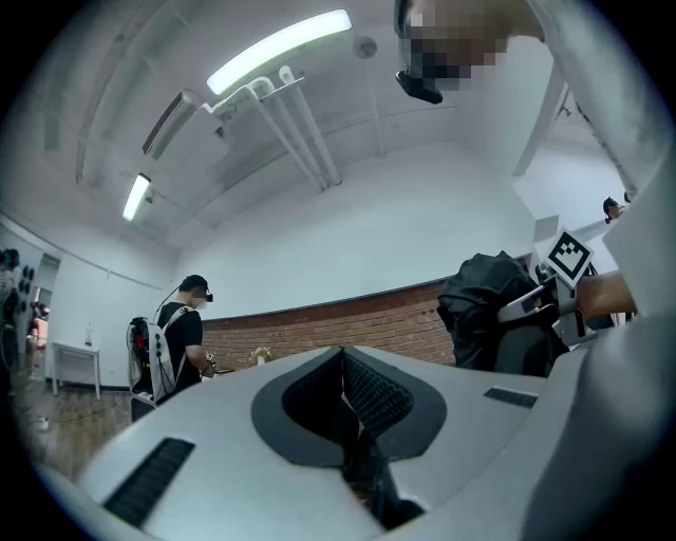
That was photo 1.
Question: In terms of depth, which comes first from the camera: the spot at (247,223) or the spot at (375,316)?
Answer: The spot at (375,316)

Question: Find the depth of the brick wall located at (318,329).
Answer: 1.44 meters

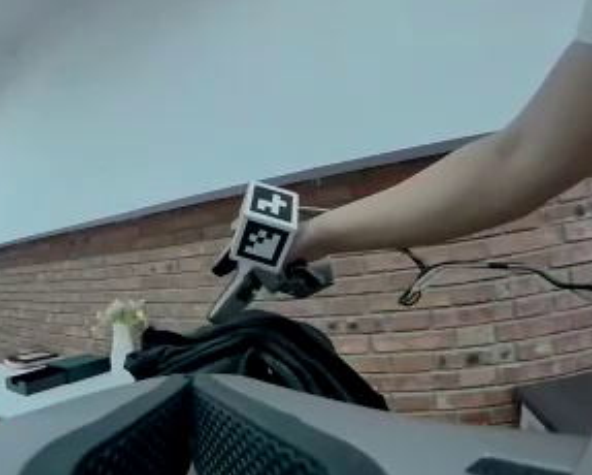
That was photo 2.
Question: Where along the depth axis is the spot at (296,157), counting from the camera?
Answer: 0.97 meters

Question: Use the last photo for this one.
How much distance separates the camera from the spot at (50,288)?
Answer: 1.36 meters

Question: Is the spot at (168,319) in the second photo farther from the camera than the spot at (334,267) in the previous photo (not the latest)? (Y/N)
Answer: N

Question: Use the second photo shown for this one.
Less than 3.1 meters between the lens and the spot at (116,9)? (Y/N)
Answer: Y

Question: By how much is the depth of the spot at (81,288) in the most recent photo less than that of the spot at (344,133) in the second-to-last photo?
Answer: 0.24 meters

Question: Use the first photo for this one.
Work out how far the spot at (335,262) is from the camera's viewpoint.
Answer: 1.50 meters

